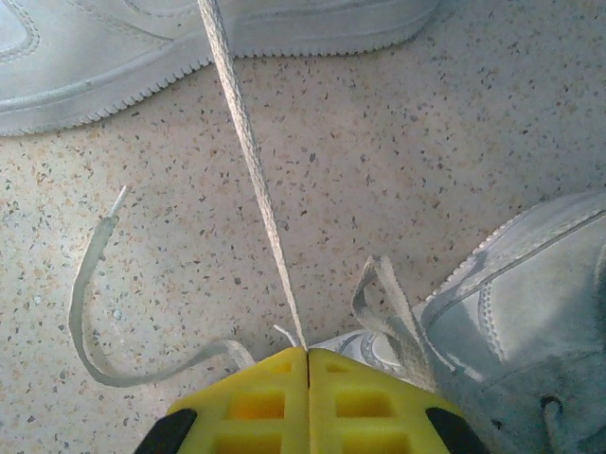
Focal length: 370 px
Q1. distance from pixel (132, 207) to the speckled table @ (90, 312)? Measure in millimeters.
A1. 57

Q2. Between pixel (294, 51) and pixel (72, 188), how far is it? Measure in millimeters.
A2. 138

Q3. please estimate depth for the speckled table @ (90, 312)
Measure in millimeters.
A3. 185

